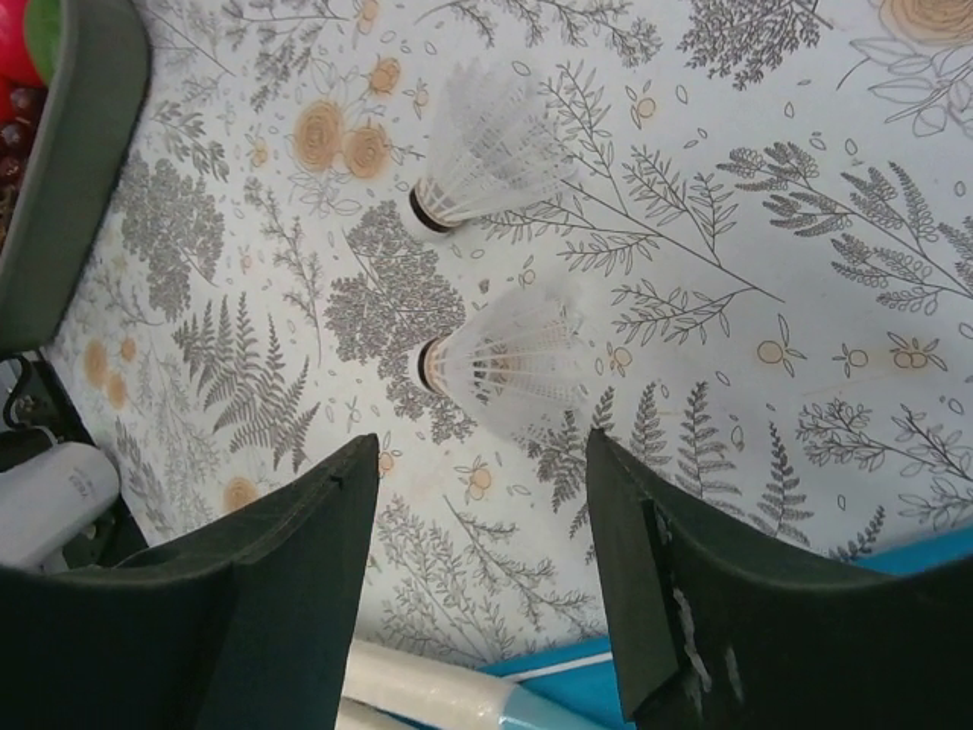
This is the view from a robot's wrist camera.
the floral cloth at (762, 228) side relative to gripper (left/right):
Right.
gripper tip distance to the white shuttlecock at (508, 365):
5.0 in.
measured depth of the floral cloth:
8.5 in.
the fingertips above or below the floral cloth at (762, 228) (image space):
Below.
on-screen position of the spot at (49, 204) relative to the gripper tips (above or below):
Above.
